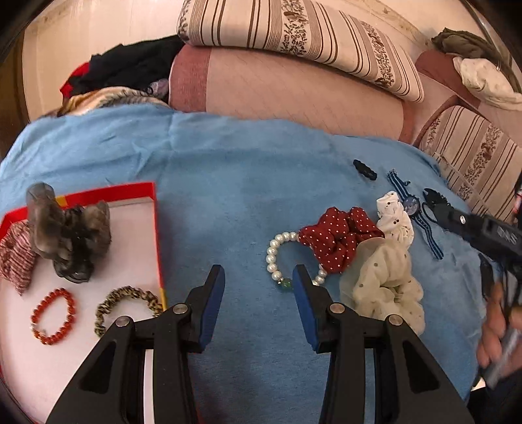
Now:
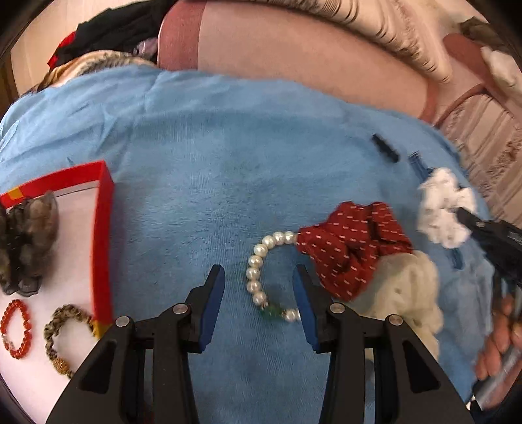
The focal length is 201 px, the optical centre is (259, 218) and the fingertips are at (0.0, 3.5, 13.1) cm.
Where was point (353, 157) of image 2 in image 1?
[338, 179]
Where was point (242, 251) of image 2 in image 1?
[262, 245]
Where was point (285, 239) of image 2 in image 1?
[291, 237]
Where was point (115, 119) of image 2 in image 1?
[150, 152]
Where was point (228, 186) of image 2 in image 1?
[248, 202]
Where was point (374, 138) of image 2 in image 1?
[354, 163]
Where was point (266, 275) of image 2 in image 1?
[280, 260]
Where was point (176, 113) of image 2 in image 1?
[201, 150]
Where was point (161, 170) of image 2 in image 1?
[195, 192]
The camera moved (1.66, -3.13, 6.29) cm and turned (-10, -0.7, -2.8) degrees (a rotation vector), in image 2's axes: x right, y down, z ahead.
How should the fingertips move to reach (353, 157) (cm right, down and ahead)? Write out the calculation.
Match in image 1: (338, 179)
Lens distortion: too large to triangulate
Depth: about 22.5 cm
Right of the camera: about 11.9 cm
Down from the camera: about -7.7 cm
Offset = (right, down, depth) - fingertips = (11.9, -7.7, 22.5) - (0.0, 3.5, 13.1) = (11.9, -11.2, 9.4) cm
Between the fingers? no
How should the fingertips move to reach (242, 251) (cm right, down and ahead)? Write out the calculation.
Match in image 1: (262, 245)
Lens distortion: small
Corrected for the turn = (262, 245) rotated by (10, 0.7, 2.8) degrees = (264, 210)
Shift in y = 210 - 251 = -41 px
Pixels from centre = 210 - 218 = -8 px
Depth = (focal length * move down - pixels from centre * move ahead) / shift = (201 * (-3.13) - (-8) * 6.29) / (-41) = (-629.13 - (-50.32)) / (-41) = -578.81 / (-41) = 14.1 cm
Right of the camera = (x - centre x) * depth / focal length = (242 - 259) * 14.1 / 201 = -1.2 cm
Down from the camera = (y - centre y) * depth / focal length = (251 - 218) * 14.1 / 201 = 2.3 cm
Offset = (right, down, depth) - fingertips = (-1.2, 2.3, 14.1) - (0.0, 3.5, 13.1) = (-1.2, -1.2, 1.0) cm
Between the fingers? maybe
